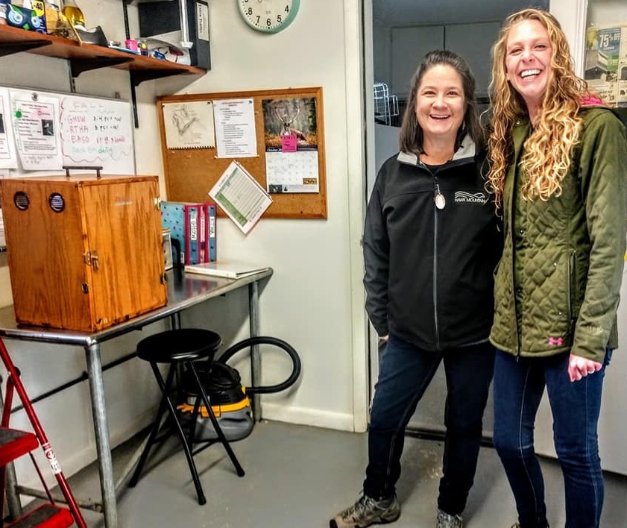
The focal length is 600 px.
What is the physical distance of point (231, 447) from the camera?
2.74m

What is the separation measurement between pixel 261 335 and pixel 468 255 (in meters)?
1.47

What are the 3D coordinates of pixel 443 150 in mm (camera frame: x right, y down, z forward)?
(405, -352, 1868)

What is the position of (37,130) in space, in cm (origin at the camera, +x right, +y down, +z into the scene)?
(-103, -49, 227)

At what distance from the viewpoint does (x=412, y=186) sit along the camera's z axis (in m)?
1.86

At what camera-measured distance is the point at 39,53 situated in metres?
2.29

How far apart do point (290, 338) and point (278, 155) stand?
88 cm

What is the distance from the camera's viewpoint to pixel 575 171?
1.51 m

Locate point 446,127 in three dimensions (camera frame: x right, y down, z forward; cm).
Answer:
(40, -41, 180)

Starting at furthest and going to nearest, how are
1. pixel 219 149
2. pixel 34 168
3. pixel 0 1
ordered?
pixel 219 149
pixel 34 168
pixel 0 1

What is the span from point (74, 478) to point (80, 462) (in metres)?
0.07

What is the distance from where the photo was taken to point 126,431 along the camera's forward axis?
2861 millimetres

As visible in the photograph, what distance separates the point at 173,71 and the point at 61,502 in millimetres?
1872

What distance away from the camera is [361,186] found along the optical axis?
267cm

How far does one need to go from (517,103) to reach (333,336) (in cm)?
151

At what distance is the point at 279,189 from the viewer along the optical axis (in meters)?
2.82

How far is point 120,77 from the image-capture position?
275 centimetres

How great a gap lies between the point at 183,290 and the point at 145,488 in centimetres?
81

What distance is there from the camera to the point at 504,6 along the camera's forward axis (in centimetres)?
453

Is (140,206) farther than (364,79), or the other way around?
(364,79)

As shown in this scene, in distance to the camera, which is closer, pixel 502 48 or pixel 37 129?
pixel 502 48

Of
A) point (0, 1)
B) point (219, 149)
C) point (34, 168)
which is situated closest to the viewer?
point (0, 1)

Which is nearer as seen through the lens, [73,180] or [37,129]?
[73,180]
